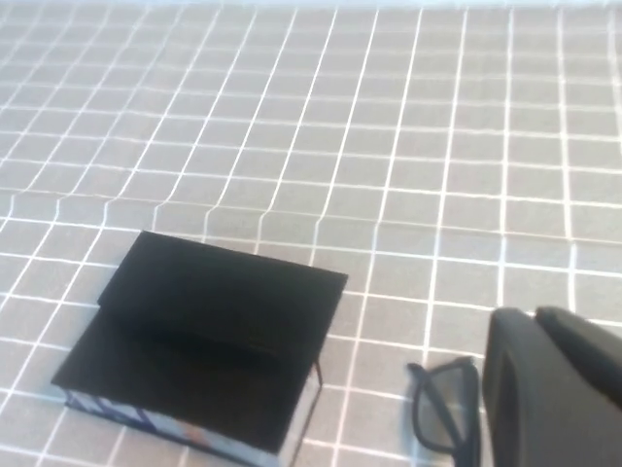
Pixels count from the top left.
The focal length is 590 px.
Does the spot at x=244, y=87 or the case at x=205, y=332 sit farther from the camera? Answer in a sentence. The spot at x=244, y=87 is the more distant one.
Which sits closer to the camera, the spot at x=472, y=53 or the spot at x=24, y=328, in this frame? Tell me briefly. Should be the spot at x=24, y=328.
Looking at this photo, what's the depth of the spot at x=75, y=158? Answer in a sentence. It's 602 millimeters away.
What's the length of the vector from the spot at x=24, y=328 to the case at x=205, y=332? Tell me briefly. Around 171 millimeters, point to point.
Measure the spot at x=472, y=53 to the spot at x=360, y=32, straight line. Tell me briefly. Around 133 millimeters, point to point.
